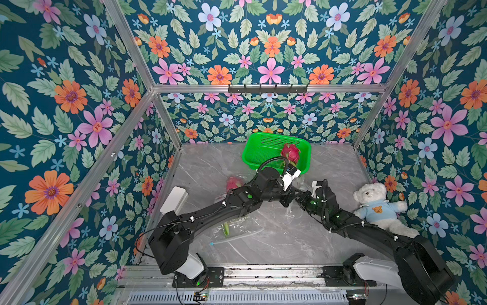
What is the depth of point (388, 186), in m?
0.97
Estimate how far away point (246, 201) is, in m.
0.56
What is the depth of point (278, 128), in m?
1.17
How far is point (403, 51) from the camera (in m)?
0.82
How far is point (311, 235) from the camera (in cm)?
86.2
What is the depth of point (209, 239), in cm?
84.7
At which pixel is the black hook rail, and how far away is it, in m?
(275, 90), 0.932 m
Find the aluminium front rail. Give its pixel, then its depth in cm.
(140, 285), 74.2 cm
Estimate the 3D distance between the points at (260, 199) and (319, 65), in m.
0.69
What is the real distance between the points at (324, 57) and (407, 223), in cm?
84.8
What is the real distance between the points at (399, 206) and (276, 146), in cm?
69.1
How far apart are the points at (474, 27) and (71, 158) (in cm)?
131.3
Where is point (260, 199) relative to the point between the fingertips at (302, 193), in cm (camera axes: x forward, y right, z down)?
-12.8, -16.8, -0.1
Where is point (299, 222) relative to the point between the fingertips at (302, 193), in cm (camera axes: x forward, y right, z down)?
17.1, 2.8, 16.9
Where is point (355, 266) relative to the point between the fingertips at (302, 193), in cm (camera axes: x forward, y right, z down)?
-9.5, 15.6, 23.2
